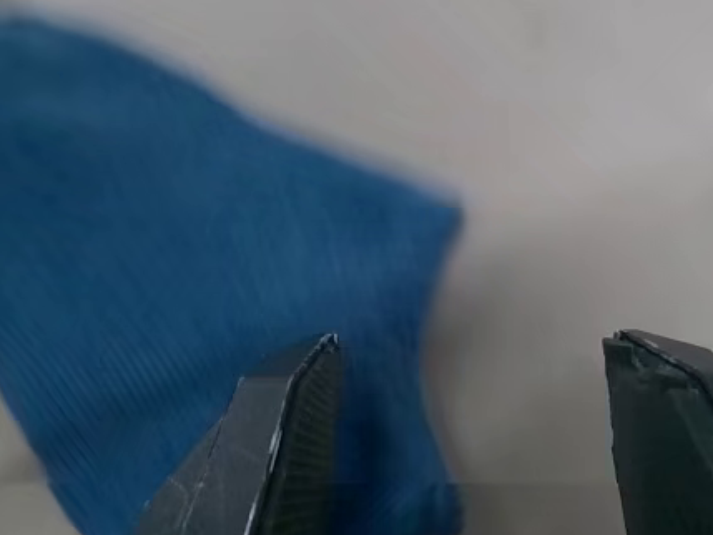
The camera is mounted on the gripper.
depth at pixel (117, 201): 13.8 cm.
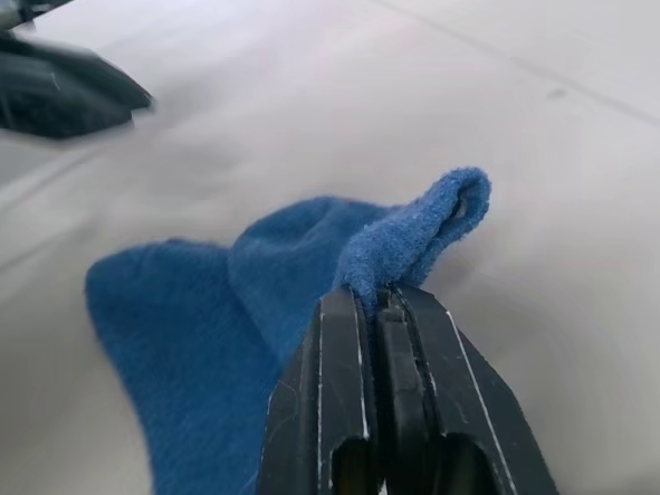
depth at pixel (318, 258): 13.3 cm.
